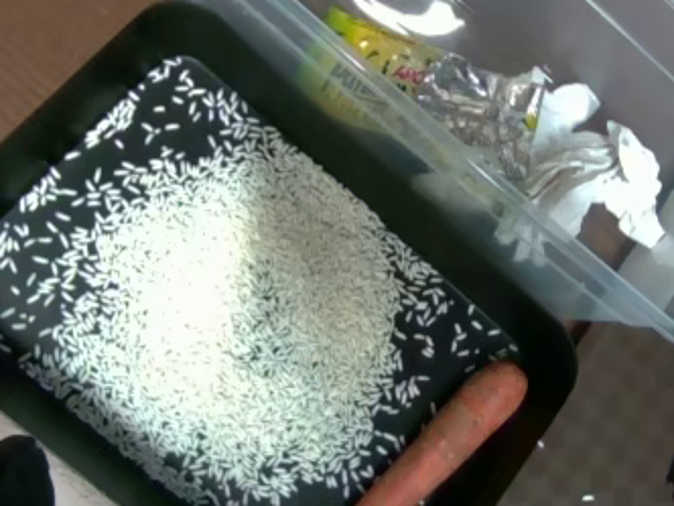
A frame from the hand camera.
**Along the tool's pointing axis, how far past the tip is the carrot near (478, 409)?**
Close to 18.0 cm.

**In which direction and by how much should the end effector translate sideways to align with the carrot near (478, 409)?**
5.9 cm right to line up with the carrot near (478, 409).

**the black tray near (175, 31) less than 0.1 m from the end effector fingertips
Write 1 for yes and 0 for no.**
0

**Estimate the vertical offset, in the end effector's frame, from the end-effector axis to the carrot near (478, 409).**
In the gripper frame, the vertical correction needed to align with the carrot near (478, 409) is 14.5 cm down.

